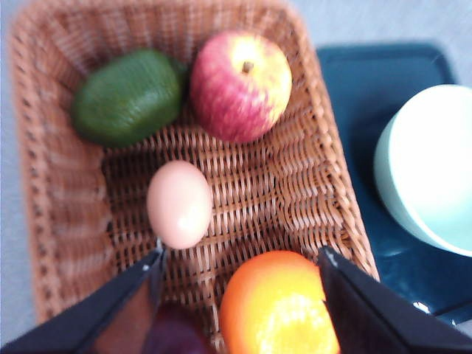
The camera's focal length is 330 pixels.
the red-yellow apple width estimate (centimeters) = 6.7
